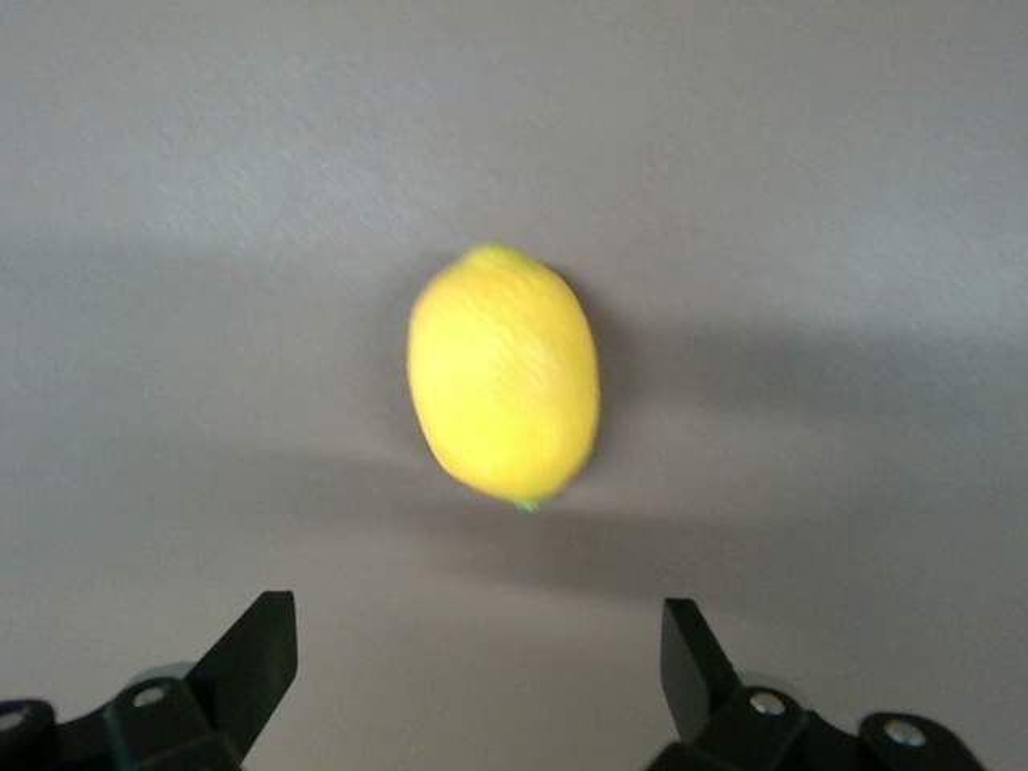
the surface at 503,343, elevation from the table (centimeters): 6
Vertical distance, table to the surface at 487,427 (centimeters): 6
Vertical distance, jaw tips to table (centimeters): 9
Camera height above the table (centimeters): 24
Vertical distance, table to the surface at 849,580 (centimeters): 0
